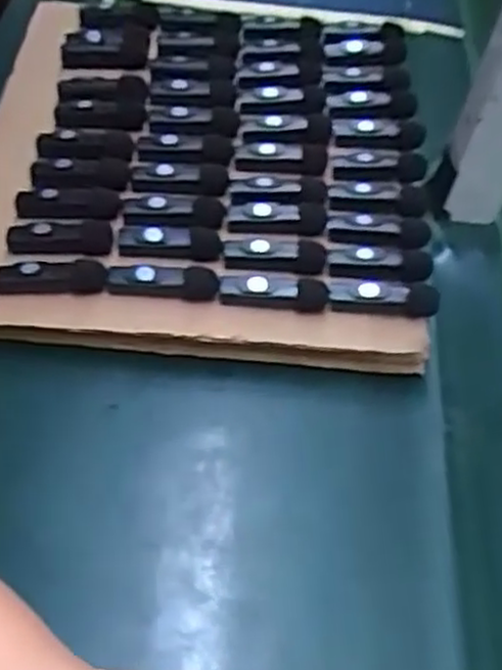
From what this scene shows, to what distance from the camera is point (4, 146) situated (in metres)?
0.617

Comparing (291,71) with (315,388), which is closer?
(315,388)

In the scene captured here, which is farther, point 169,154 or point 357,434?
point 169,154

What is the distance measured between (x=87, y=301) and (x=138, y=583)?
0.558ft

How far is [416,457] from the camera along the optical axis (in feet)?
1.390

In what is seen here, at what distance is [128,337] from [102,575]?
0.140 meters

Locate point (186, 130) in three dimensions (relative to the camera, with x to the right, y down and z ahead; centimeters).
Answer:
(-4.5, -14.0, 54.6)

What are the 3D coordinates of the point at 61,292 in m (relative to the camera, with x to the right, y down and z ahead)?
(-0.112, -0.024, 0.456)

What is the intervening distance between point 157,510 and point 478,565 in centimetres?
17.2

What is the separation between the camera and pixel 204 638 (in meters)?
0.357

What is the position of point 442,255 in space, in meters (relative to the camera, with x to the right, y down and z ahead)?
(0.129, -0.053, 0.525)

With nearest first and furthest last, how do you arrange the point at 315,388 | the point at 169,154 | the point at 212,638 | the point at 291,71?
1. the point at 212,638
2. the point at 315,388
3. the point at 169,154
4. the point at 291,71

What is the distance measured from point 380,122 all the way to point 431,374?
0.202 meters

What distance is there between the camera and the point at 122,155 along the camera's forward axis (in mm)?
523

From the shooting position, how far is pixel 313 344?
44.4 cm

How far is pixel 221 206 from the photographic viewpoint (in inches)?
19.65

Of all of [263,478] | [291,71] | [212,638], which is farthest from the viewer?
[291,71]

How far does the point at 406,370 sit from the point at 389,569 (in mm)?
125

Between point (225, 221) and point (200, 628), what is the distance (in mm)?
253

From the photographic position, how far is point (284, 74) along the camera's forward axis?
0.585 metres

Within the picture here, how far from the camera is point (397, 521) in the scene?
0.401m

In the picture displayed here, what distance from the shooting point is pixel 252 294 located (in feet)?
1.487

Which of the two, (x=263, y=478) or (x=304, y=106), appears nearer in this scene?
(x=263, y=478)
